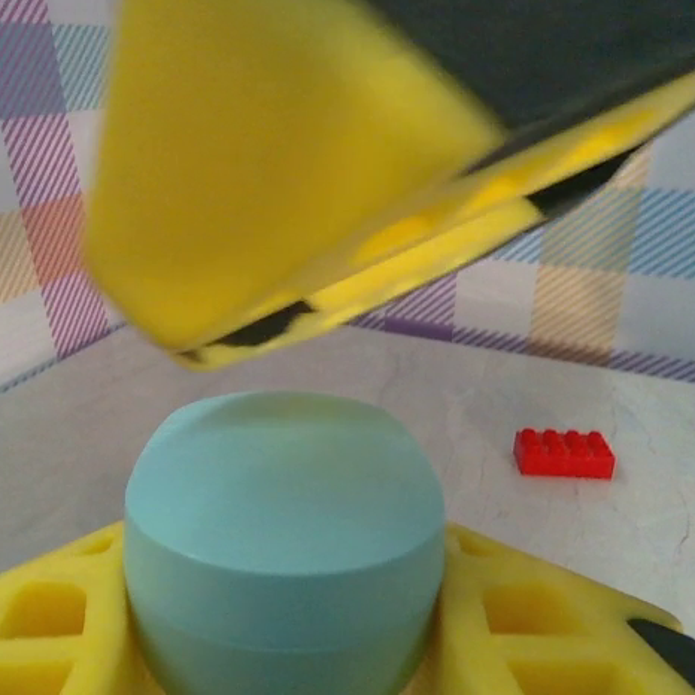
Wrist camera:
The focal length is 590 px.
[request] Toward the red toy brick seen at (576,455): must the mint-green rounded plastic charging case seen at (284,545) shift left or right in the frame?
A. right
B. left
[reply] A
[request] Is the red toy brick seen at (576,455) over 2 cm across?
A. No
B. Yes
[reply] B
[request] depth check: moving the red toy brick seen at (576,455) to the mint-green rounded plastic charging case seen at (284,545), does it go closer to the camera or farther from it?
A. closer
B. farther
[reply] A
